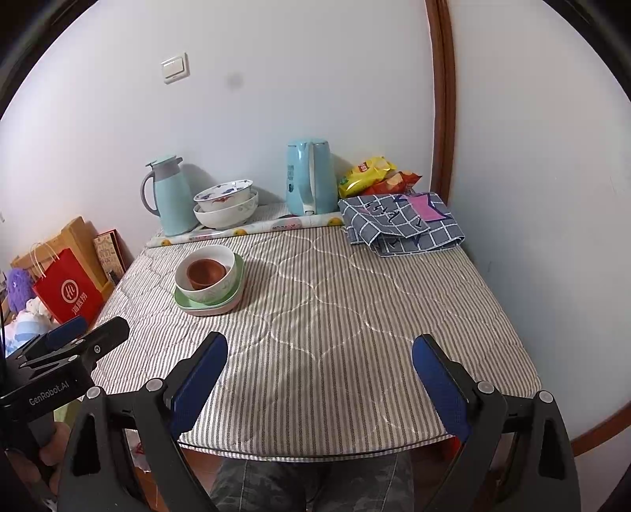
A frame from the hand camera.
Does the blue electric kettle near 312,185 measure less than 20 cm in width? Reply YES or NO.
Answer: YES.
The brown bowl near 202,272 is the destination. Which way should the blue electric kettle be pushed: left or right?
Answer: left
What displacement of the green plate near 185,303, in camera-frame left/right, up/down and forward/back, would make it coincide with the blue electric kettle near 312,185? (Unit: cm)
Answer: right: 22.5, up: 26.8, forward: 18.7
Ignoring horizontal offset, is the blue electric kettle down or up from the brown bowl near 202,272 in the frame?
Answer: up
